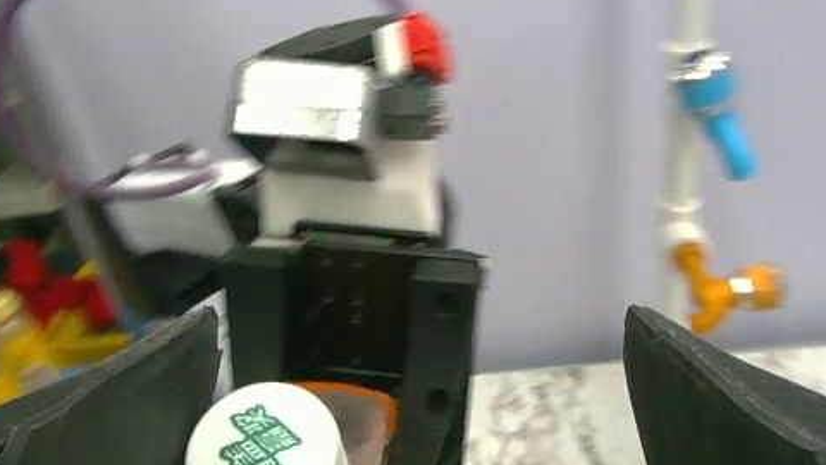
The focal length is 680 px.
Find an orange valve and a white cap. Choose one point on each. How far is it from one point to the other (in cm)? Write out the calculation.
Orange valve: at (756, 290), depth ≈ 54.0 cm
White cap: at (265, 464), depth ≈ 12.6 cm
Gap across the image ≈ 28.1 cm
Depth gap = 54.0 − 12.6 = 41.4 cm
Straight-line distance = √(gap across the image² + depth gap²) = √(28.1² + 41.4²) = 50.0 cm
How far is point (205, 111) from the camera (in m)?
0.743
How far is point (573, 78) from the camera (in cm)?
72.8
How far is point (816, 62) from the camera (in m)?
0.721
